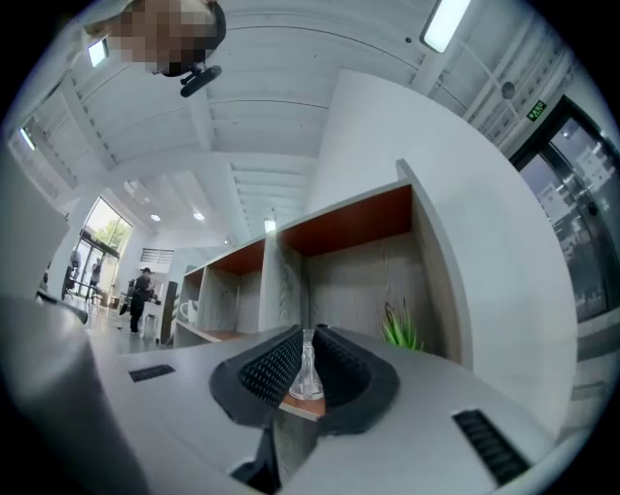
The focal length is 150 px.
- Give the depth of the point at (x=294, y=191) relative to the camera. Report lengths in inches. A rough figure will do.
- about 87 inches
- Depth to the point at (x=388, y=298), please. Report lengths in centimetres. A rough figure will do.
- about 24 centimetres
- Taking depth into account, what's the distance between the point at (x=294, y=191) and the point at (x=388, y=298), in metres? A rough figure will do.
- about 2.24 metres
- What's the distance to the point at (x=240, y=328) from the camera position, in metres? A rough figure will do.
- about 0.43 metres
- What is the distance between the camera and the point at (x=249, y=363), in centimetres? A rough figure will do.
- about 6 centimetres
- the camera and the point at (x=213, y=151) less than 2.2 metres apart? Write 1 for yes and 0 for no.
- 1
